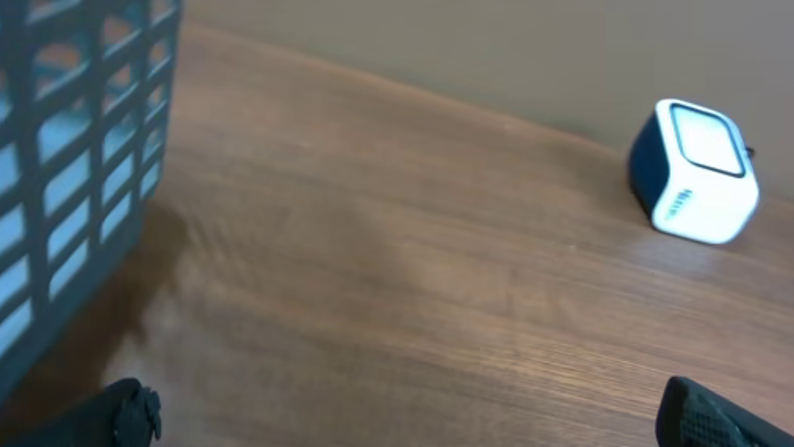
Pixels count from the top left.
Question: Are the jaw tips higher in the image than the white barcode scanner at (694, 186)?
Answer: no

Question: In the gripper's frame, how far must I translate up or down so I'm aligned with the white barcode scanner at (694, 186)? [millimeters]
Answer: down 94 mm

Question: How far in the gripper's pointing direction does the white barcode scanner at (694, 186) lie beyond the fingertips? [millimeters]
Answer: 350 mm

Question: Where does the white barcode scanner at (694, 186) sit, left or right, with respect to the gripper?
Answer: right

